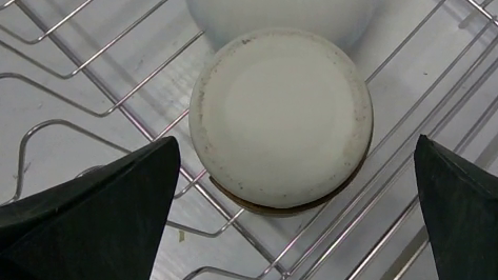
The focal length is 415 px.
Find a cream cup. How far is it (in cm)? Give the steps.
Pixel: (280, 114)
Edge pixels: (193, 145), (369, 92)
Apparent span = √((369 − 193)² + (145 − 92)²) = 184 px
Actual span ≈ 6.4 cm
Depth = focal length × actual span ÷ apparent span = 415 × 6.4 ÷ 184 = 14.4 cm
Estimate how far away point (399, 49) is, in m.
0.267
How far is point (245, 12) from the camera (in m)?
0.190
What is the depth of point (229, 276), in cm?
23.0
